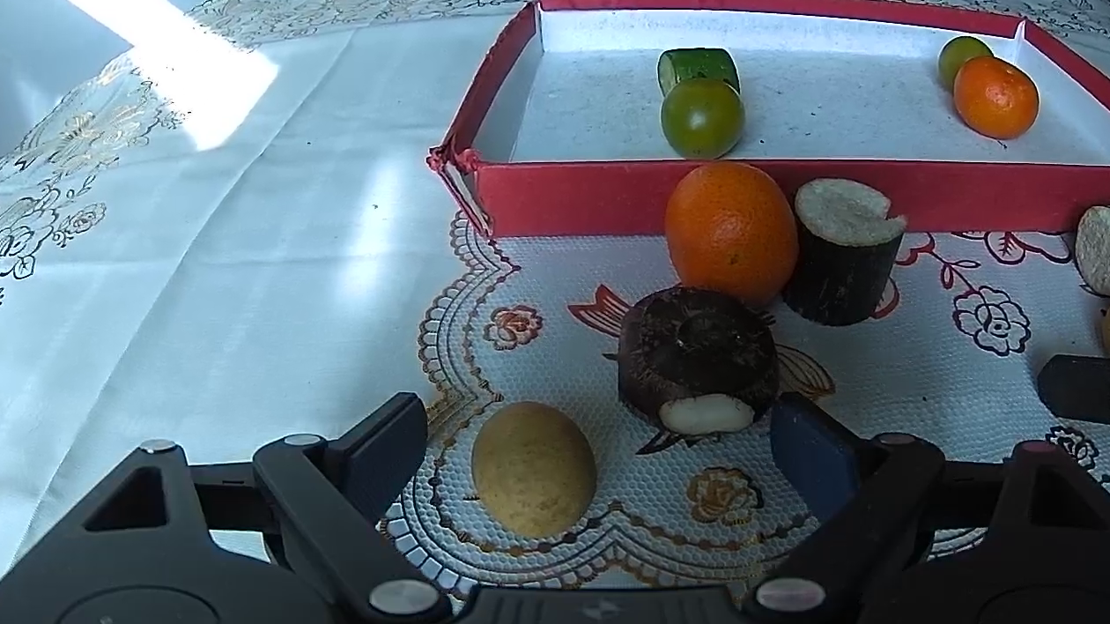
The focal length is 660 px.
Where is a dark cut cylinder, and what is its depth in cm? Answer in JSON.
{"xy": [845, 241], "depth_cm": 17.5}
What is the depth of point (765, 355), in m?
0.158
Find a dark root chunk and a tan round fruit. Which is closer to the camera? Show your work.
Dark root chunk: pixel (699, 360), depth: about 15.7 cm
Tan round fruit: pixel (534, 470), depth: about 13.1 cm
Depths: 13.1 < 15.7
Closer to the camera: tan round fruit
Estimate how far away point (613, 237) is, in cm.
22.7
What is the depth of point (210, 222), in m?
0.246
